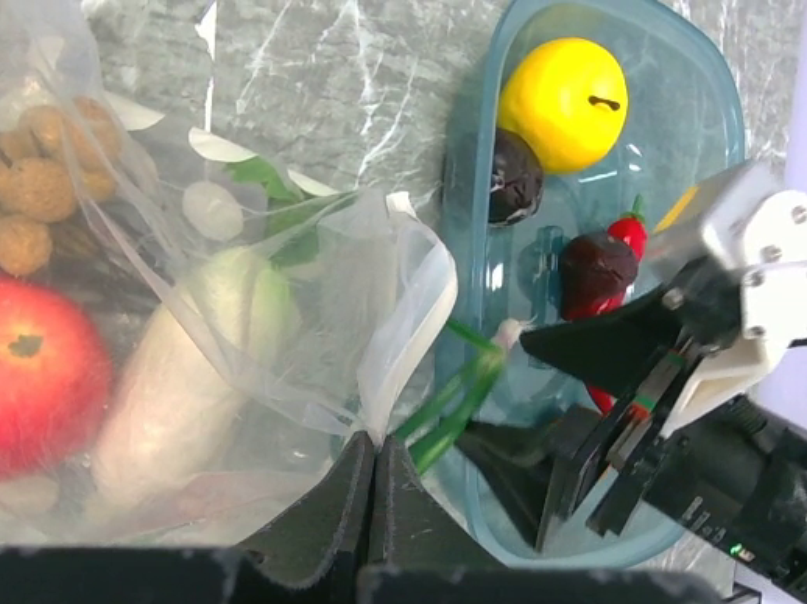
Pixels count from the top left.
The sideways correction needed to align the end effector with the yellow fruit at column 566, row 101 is 97 millimeters right.
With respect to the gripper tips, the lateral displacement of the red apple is 145 millimeters left.
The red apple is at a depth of 228 millimeters.
